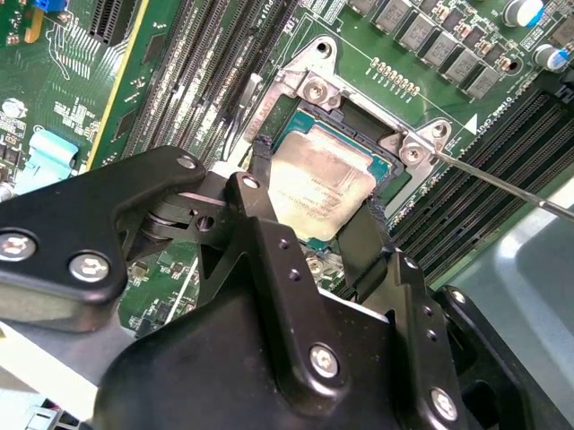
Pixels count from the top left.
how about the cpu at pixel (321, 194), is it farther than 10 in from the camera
nope
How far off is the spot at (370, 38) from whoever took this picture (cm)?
roughly 12.4 cm
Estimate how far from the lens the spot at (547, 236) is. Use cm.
roughly 15.4 cm
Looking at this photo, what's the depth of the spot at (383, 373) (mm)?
roughly 75 mm
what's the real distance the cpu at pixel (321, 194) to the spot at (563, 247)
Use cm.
roughly 10.2 cm
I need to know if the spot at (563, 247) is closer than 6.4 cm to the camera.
nope
